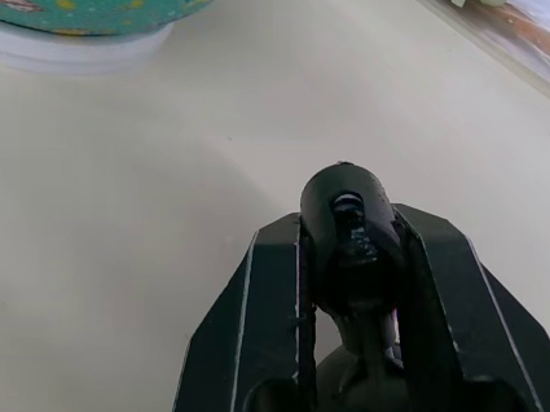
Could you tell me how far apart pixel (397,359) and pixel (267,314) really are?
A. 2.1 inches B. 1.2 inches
B
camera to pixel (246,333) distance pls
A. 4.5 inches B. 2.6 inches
B
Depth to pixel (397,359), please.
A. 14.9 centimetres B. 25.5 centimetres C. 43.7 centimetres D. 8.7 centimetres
D
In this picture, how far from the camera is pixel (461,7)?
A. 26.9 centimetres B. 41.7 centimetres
B
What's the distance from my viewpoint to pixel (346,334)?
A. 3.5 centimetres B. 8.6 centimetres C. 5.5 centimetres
B
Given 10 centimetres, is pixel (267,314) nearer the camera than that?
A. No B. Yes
B
